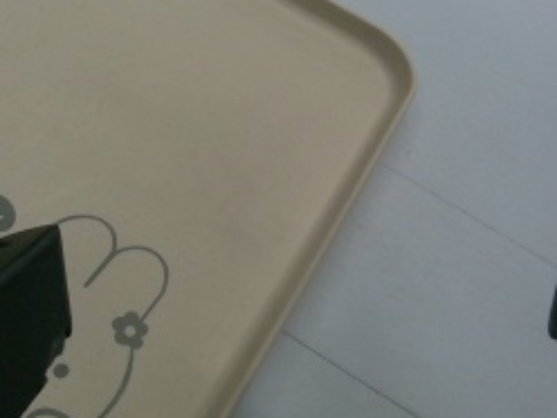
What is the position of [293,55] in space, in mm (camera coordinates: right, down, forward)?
(7, -76, 240)

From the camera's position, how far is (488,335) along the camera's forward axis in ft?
0.637

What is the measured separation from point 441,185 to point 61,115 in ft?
0.547

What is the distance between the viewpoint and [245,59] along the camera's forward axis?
23.1 cm

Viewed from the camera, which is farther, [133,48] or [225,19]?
[225,19]

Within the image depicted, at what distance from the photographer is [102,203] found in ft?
0.593

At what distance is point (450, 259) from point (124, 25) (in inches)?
7.06

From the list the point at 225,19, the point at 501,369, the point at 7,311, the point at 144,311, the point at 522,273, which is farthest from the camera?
the point at 225,19

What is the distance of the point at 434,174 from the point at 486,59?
0.309 feet

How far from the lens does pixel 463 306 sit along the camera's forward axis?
0.198m

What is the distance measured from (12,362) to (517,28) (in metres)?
0.320

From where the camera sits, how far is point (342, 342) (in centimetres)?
17.8

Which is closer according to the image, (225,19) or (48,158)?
(48,158)

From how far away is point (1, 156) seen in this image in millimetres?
180

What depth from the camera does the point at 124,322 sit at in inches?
6.40

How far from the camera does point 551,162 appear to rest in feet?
0.820

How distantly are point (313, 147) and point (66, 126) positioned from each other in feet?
0.339

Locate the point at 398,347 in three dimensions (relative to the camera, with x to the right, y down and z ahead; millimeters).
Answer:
(45, 51, 182)

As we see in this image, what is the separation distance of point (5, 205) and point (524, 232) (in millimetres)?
216

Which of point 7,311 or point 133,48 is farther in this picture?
point 133,48

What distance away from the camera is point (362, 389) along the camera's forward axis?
0.172 meters

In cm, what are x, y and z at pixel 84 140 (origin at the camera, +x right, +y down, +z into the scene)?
(-7.7, -2.7, 19.2)

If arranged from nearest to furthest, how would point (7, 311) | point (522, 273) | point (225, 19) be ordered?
point (7, 311), point (522, 273), point (225, 19)
